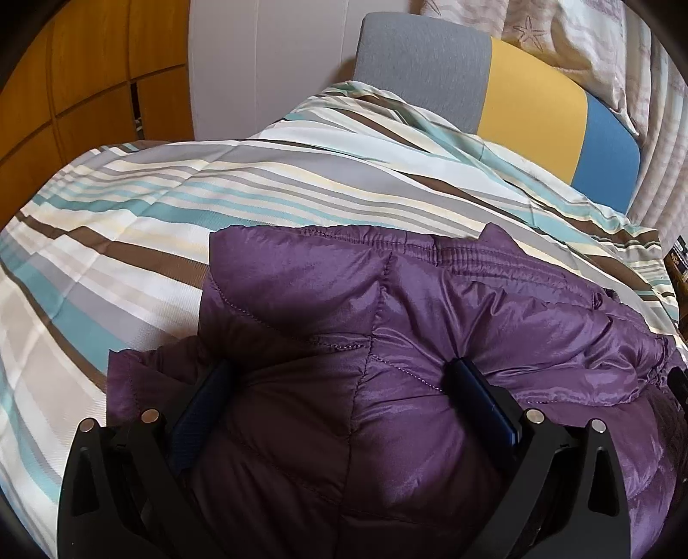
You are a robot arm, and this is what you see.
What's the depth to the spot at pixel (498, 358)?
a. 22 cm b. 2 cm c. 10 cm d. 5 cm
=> c
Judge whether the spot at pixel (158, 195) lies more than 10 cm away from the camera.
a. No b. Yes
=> b
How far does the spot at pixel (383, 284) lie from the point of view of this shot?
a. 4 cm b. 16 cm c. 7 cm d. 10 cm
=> d
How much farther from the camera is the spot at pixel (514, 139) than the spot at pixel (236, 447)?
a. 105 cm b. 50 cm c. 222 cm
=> b
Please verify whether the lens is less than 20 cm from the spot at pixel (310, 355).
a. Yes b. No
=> a
